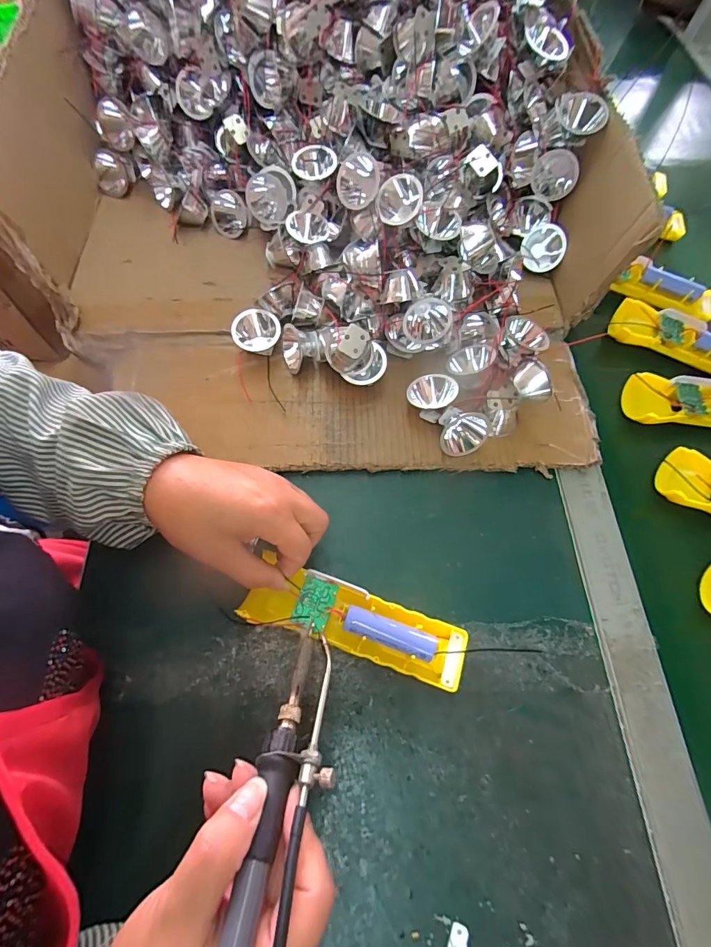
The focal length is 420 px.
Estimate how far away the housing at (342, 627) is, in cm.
29.9
